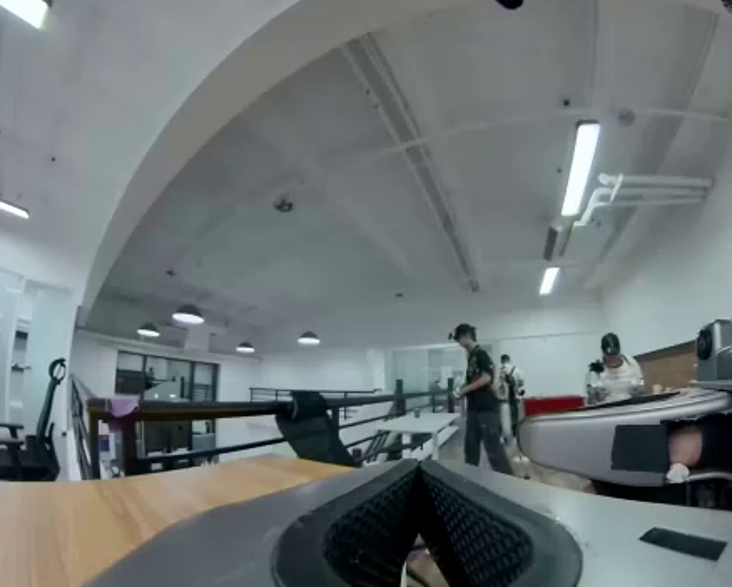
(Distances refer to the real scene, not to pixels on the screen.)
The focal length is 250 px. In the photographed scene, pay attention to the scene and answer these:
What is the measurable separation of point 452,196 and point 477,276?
2.400 meters

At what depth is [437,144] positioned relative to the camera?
2.363 metres

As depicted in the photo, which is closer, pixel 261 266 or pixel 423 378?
pixel 261 266

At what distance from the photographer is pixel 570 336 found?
4.207 m

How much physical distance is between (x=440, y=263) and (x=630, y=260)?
3.477m

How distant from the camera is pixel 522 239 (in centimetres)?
359.2

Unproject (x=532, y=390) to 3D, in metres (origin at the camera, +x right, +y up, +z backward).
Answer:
(3.461, -1.970, -4.283)

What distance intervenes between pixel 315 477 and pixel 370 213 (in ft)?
10.865

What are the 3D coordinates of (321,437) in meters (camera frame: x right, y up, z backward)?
(-0.293, -0.855, -1.377)

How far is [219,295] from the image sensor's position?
586.2cm

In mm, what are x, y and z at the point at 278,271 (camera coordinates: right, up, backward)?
(-1735, 450, -5029)

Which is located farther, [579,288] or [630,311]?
[579,288]

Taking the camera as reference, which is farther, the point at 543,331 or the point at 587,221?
the point at 543,331

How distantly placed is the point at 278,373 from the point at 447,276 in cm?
491.5

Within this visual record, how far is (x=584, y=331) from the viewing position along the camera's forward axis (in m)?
4.101

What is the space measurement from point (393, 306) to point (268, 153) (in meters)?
4.309

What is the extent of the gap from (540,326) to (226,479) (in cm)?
579.0

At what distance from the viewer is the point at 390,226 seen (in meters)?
3.812

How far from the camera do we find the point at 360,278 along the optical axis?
5287 mm

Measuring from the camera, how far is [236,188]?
10.202 ft

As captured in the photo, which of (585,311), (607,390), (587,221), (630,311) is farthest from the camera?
(585,311)

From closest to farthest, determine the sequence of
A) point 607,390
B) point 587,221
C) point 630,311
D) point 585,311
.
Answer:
point 607,390 < point 587,221 < point 630,311 < point 585,311

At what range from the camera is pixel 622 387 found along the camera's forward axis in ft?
4.292
